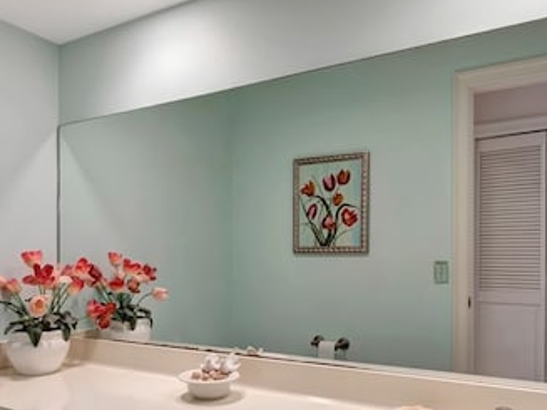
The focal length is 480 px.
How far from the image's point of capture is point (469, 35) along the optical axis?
1.31m

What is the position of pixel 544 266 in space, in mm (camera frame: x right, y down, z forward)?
(676, 158, 1207)

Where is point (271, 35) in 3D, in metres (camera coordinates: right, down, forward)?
(-0.01, -0.53, 1.63)

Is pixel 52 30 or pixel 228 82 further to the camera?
pixel 52 30

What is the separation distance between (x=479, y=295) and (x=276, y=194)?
709mm

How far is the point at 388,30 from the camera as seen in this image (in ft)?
4.65

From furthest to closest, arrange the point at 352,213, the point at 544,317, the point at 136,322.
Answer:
the point at 136,322 → the point at 352,213 → the point at 544,317

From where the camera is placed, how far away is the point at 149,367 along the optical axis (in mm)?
1773

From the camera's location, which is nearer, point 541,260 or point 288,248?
point 541,260

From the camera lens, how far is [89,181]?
2.08 meters

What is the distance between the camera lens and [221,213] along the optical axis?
178cm

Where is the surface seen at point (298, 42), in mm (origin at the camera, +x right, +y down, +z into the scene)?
(77, -495, 1569)

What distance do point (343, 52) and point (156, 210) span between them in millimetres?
944

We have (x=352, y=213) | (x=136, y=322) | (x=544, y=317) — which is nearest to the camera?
(x=544, y=317)

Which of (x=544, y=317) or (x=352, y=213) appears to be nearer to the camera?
(x=544, y=317)

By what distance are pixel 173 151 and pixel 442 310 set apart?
1.16 metres

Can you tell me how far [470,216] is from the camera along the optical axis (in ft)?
4.30

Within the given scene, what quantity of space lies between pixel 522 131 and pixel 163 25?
1.29 metres

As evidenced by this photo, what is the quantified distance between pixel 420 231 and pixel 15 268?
5.04ft

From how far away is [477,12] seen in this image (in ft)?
4.25

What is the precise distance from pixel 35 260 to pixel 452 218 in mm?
1468

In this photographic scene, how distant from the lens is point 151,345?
1.82 metres

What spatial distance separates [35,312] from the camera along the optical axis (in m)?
1.70
